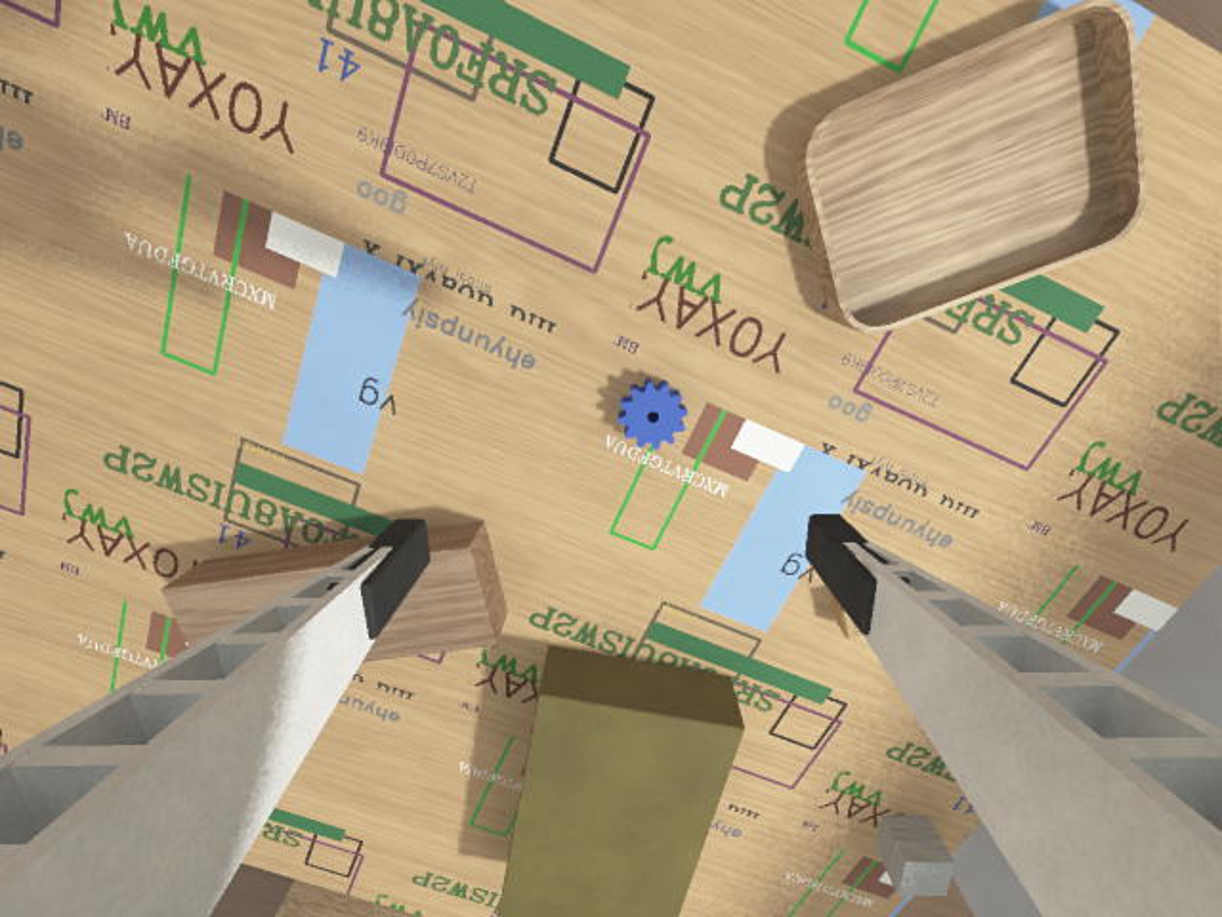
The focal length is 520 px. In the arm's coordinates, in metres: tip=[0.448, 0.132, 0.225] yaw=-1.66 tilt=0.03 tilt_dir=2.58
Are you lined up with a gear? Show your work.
Gear: at (655, 423)
Where the gripper would land: (619, 399)
Offset right in the image ≈ 0.018 m
Offset up in the image ≈ -0.009 m
Image right, in the arm's axes = (cos(yaw), sin(yaw)) = (cos(-1.66), sin(-1.66)) = (-0.089, -0.996)
Image up, in the arm's axes = (-sin(yaw), cos(yaw)) = (0.996, -0.089)
Move = offset right · image right + offset up · image up = 0.018 · (-0.089, -0.996) + (-0.009) · (0.996, -0.089) = (-0.011, -0.017) m
New position = tip + move = (0.448, 0.132) + (-0.011, -0.017) = (0.437, 0.115) m
Distance to move = √((-0.011)² + (-0.017)²) = 0.02025 m
Lined up (within 0.02 m)? 0.02025 ≥ 0.02, so no
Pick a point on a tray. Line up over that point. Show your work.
Tray: at (978, 170)
Where the gripper would land: (619, 399)
Offset right in the image ≈ 0.166 m
Offset up in the image ≈ 0.106 m
Image right, in the arm's axes = (cos(yaw), sin(yaw)) = (cos(-1.66), sin(-1.66)) = (-0.089, -0.996)
Image up, in the arm's axes = (-sin(yaw), cos(yaw)) = (0.996, -0.089)
Move = offset right · image right + offset up · image up = 0.166 · (-0.089, -0.996) + 0.106 · (0.996, -0.089) = (0.091, -0.175) m
New position = tip + move = (0.448, 0.132) + (0.091, -0.175) = (0.539, -0.043) m
Distance to move = √(0.091² + (-0.175)²) = 0.197 m
Lined up already (within 0.02 m)? 0.197 ≥ 0.02, so no
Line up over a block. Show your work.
Block: at (422, 623)
Where the gripper would land: (619, 399)
Offset right in the image ≈ -0.110 m
Offset up in the image ≈ -0.119 m
Image right, in the arm's axes = (cos(yaw), sin(yaw)) = (cos(-1.66), sin(-1.66)) = (-0.089, -0.996)
Image up, in the arm's axes = (-sin(yaw), cos(yaw)) = (0.996, -0.089)
Move = offset right · image right + offset up · image up = -0.110 · (-0.089, -0.996) + (-0.119) · (0.996, -0.089) = (-0.109, 0.120) m
New position = tip + move = (0.448, 0.132) + (-0.109, 0.120) = (0.339, 0.252) m
Distance to move = √((-0.109)² + 0.120²) = 0.162 m
Lined up already (within 0.02 m)? 0.162 ≥ 0.02, so no
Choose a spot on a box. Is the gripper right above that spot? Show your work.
Box: at (617, 786)
Where the gripper would land: (619, 399)
Offset right in the image ≈ -0.003 m
Offset up in the image ≈ -0.225 m
Image right, in the arm's axes = (cos(yaw), sin(yaw)) = (cos(-1.66), sin(-1.66)) = (-0.089, -0.996)
Image up, in the arm's axes = (-sin(yaw), cos(yaw)) = (0.996, -0.089)
Move = offset right · image right + offset up · image up = -0.003 · (-0.089, -0.996) + (-0.225) · (0.996, -0.089) = (-0.224, 0.023) m
New position = tip + move = (0.448, 0.132) + (-0.224, 0.023) = (0.224, 0.155) m
Distance to move = √((-0.224)² + 0.023²) = 0.225 m
Lined up (within 0.02 m)? 0.225 ≥ 0.02, so no
